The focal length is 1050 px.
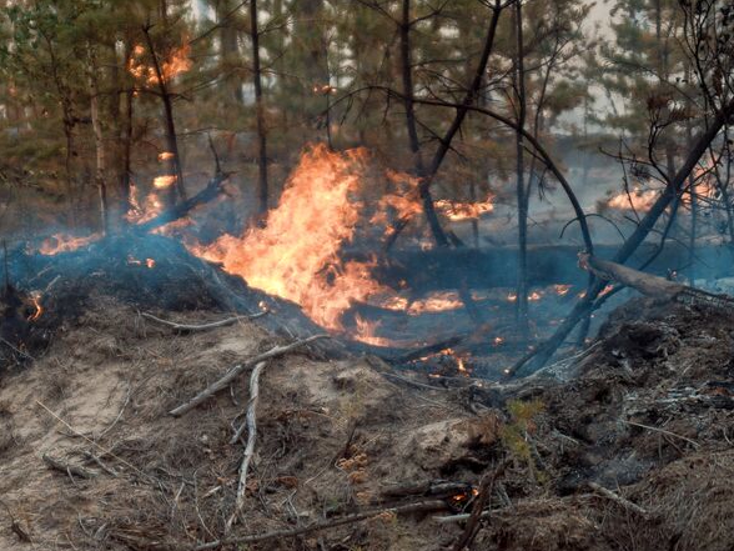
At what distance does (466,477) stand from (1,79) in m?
8.88

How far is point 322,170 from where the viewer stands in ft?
36.6

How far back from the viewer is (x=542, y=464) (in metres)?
6.14

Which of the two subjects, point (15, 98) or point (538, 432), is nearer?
point (538, 432)

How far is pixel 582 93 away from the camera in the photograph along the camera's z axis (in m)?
18.6

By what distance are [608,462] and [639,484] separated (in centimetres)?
64

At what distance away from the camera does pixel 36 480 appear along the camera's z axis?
6892 mm

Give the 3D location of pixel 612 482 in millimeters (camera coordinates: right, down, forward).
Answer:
(1310, 1114, 5781)

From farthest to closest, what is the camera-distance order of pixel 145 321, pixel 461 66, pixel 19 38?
pixel 461 66
pixel 19 38
pixel 145 321

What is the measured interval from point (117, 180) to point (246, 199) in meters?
2.96

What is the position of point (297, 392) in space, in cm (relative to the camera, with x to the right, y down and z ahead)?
(-50, 84, 748)

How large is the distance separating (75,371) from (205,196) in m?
3.82

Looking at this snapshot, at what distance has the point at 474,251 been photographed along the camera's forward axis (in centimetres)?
1344

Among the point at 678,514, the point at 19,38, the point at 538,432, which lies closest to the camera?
the point at 678,514

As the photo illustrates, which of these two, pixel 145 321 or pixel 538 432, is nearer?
pixel 538 432

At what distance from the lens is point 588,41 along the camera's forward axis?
21.6 metres

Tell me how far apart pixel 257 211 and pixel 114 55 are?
291 cm

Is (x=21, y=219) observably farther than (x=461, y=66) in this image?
No

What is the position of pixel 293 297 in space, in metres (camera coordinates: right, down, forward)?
(-0.74, 0.22, 10.54)

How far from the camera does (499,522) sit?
17.9 feet

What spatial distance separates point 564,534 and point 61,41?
8.67m

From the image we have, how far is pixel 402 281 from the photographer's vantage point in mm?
12760

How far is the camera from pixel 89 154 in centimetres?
1315
